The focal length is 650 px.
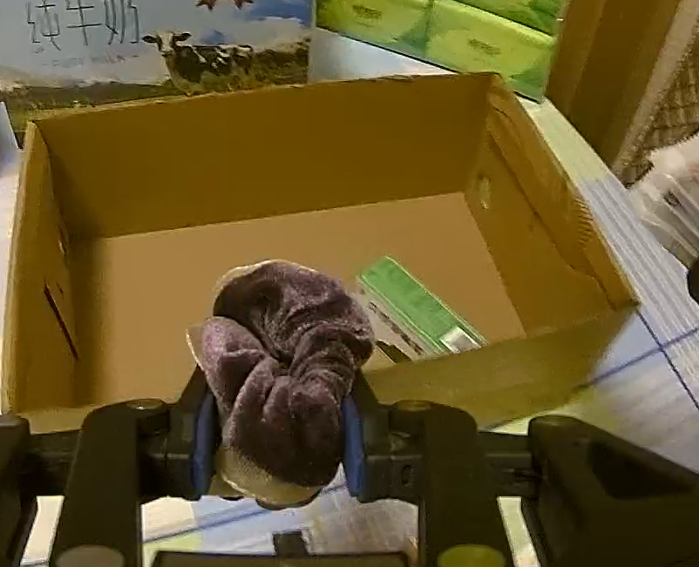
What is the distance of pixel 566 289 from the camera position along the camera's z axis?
0.410 m

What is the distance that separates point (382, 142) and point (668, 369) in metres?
0.291

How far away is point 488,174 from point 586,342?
186mm

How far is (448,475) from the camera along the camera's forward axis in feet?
0.282

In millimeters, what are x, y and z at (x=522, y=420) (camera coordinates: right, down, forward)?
(122, 97, 439)

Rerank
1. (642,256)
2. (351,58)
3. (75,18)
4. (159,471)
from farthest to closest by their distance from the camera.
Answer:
(351,58)
(642,256)
(75,18)
(159,471)

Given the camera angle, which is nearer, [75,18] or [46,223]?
[46,223]

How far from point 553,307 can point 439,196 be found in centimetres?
16.1

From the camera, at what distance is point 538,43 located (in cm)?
58.8

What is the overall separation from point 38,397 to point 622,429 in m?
0.387

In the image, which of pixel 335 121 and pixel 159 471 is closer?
pixel 159 471

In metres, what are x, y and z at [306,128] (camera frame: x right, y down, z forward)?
(-0.030, -0.109, 0.450)

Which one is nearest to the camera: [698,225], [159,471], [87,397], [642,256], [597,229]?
[159,471]

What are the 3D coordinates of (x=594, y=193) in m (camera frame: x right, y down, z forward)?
(0.232, -0.079, 0.576)

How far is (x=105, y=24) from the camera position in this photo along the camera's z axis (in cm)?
45.8

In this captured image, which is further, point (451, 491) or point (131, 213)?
point (131, 213)

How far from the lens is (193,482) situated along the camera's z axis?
0.344ft

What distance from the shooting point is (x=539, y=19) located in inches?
22.35

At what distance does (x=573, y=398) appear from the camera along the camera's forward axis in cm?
45.1

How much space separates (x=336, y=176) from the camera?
498 millimetres

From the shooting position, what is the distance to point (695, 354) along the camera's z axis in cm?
48.2

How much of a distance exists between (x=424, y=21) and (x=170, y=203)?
336 mm

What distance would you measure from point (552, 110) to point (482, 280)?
25.2 cm
